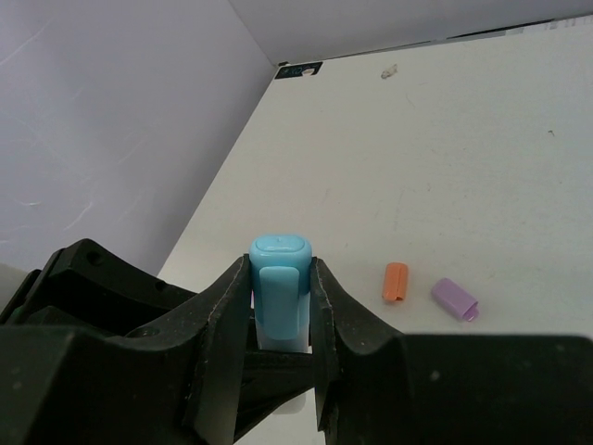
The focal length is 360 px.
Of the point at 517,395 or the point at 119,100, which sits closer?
the point at 517,395

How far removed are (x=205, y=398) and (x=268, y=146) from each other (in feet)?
1.936

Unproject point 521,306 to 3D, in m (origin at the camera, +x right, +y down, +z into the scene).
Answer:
(0.205, 0.072, 0.328)

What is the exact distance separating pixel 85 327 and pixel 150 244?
53.7 centimetres

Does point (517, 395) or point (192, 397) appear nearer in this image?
point (517, 395)

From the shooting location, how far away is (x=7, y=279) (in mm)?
141

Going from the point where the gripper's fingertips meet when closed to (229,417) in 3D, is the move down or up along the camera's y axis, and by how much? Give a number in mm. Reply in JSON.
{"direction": "down", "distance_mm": 33}

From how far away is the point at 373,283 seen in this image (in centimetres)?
41.1

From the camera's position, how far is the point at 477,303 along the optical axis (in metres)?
0.345

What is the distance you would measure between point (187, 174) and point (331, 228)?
34.0 cm

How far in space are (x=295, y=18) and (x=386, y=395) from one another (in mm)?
731

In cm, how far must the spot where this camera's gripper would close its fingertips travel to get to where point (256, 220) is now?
41.2

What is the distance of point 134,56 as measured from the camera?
575 millimetres

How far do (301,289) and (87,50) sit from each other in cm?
56.8

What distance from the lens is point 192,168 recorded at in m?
0.691

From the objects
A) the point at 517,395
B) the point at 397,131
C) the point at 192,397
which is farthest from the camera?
the point at 397,131

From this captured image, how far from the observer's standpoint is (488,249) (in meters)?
0.366

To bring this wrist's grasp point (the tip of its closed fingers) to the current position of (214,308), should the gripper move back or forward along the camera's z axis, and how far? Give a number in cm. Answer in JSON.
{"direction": "back", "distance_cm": 5.7}

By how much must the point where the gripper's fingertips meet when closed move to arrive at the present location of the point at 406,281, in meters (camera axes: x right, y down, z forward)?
(0.125, 0.041, 0.242)

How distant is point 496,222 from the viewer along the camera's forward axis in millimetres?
375

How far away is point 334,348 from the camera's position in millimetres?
63

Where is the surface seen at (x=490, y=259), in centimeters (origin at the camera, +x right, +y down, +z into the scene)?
(19.4, 3.1, 36.0)

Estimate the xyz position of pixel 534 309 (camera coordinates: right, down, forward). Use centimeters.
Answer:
(21.3, 7.3, 32.2)

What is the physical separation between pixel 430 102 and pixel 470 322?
30.4 centimetres

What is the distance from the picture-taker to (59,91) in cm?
50.5

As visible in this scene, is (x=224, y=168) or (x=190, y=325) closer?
(x=190, y=325)

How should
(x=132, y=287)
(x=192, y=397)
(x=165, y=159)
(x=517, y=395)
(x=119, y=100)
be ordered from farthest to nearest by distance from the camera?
(x=165, y=159) → (x=119, y=100) → (x=132, y=287) → (x=192, y=397) → (x=517, y=395)
